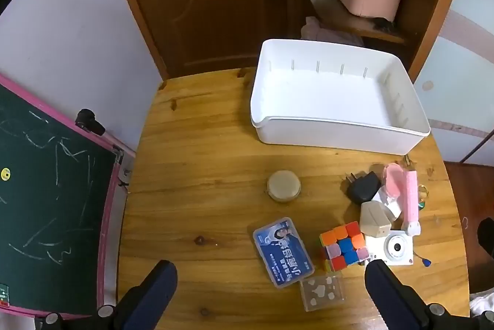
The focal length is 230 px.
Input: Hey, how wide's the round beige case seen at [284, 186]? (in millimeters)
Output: Approximately 53 mm.
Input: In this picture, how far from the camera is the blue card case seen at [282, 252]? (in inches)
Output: Approximately 11.6 in.
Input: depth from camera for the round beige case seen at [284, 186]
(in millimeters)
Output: Approximately 349 mm.
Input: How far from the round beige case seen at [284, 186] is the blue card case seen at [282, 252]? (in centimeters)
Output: Approximately 10.6 cm.
